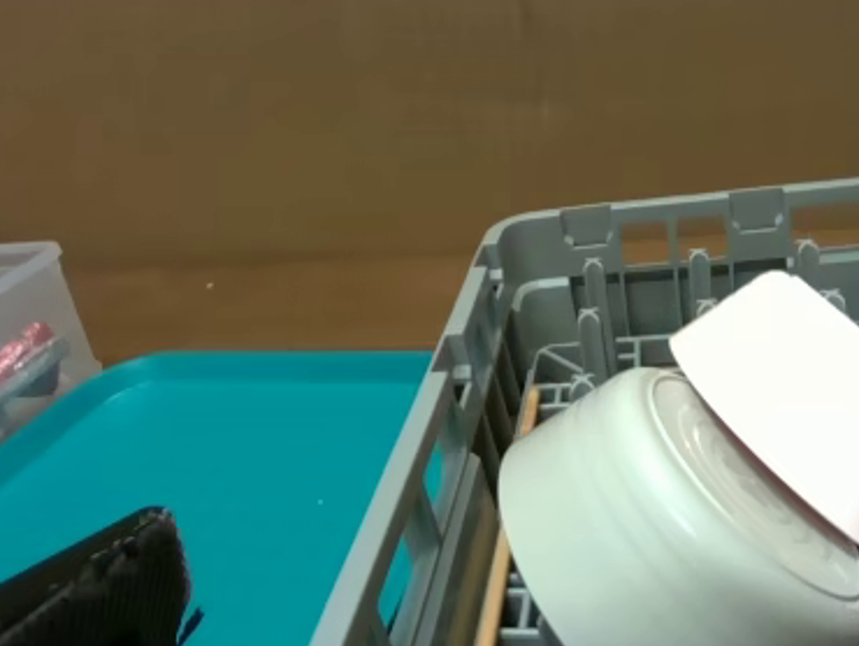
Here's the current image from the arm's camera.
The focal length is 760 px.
How far must the jaws travel forward to reach the level of the bowls at <665, 533>? Tell me briefly.
The bowls at <665, 533>: 7.1 cm.

L/R offset to the bowls at <665, 533> from the tips? Tell me briefly.
Around 3.0 cm right.

